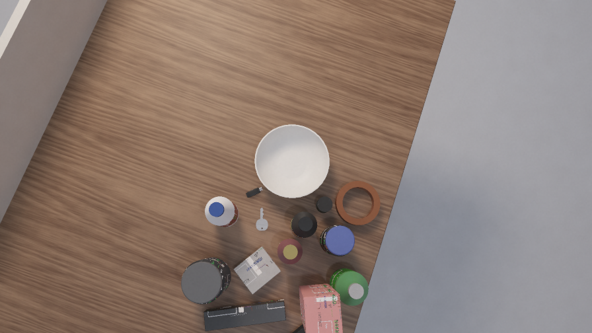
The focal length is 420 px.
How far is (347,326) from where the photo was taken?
96.9cm

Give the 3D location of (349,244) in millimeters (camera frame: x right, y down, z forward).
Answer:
(114, 166, 889)

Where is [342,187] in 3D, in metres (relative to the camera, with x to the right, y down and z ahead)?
(0.112, 0.052, 1.001)

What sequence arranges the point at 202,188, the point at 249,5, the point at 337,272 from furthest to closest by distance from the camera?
the point at 249,5 → the point at 202,188 → the point at 337,272

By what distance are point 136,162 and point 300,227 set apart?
0.45 meters

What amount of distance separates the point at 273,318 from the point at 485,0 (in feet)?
6.69

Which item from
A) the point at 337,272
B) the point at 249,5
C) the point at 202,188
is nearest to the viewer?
the point at 337,272

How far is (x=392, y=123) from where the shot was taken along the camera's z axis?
1.06 metres

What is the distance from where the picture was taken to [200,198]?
1007 mm

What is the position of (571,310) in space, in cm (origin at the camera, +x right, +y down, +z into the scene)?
(127.5, 66.6, 192.7)

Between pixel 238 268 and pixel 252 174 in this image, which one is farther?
pixel 252 174

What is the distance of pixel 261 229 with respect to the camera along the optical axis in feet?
3.27

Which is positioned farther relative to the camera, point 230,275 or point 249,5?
point 249,5

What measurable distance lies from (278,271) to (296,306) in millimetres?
97

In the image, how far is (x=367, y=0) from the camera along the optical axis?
3.660 ft

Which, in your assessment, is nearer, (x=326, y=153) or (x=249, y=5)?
(x=326, y=153)

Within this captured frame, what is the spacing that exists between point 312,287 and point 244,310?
0.16 meters

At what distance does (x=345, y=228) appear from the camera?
2.935ft

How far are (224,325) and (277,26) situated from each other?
2.459 ft

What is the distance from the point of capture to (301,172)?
102.3cm

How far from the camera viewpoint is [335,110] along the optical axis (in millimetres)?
1059

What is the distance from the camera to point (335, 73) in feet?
3.53

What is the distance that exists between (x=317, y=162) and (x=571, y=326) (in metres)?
1.68
